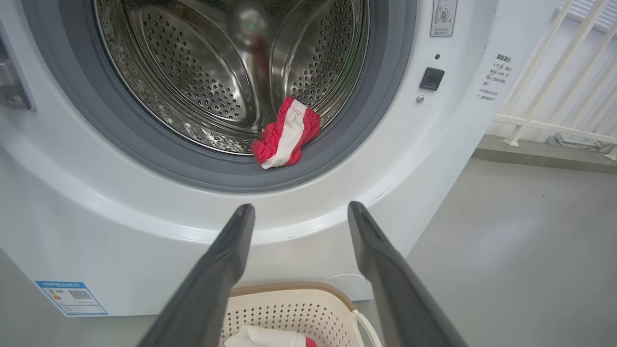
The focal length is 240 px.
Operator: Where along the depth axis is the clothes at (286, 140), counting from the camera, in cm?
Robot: 31.2 centimeters
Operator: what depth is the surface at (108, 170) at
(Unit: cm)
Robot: 25.2 centimeters
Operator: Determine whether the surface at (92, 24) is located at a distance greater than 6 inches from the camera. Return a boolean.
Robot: true
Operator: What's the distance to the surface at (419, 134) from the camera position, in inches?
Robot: 11.3 inches
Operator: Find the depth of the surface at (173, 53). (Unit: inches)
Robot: 19.8 inches
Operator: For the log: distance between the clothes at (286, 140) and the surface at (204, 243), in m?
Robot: 0.178 meters
